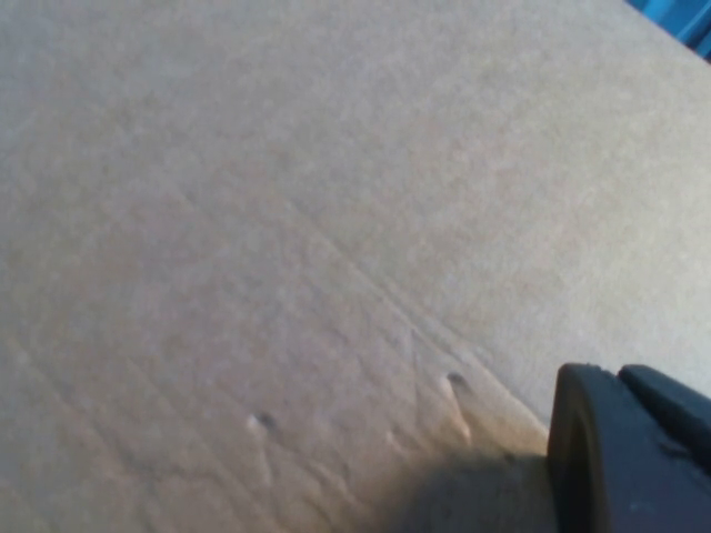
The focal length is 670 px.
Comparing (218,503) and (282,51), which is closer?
(218,503)

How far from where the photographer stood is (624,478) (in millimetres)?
81

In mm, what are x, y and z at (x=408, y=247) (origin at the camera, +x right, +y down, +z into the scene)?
(11, -6, 143)

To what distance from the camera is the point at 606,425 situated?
94mm

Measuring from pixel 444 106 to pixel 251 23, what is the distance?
53mm

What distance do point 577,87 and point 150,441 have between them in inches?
5.81

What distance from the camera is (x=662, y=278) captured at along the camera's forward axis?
15.8 centimetres

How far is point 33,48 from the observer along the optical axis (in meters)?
0.149

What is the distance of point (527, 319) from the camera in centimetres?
14.2

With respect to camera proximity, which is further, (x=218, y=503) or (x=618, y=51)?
(x=618, y=51)

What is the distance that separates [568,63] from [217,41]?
0.099m

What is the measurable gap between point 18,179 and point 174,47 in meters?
0.051

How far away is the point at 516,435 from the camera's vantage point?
0.126 metres

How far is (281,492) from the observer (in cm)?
10.9

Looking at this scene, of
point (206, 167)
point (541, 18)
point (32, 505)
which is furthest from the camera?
point (541, 18)

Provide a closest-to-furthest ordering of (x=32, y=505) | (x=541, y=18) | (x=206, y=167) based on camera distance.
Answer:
1. (x=32, y=505)
2. (x=206, y=167)
3. (x=541, y=18)

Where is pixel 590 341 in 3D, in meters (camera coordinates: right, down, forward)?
(0.049, 0.014, 0.143)

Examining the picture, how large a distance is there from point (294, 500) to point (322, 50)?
0.112 m

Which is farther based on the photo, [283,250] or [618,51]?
[618,51]

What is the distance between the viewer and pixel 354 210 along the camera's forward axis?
0.476ft

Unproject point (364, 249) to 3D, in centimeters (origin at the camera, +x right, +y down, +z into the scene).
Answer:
(0.1, -0.5, 14.0)

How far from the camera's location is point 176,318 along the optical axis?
122 millimetres

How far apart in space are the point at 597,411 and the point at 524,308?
4.7 centimetres
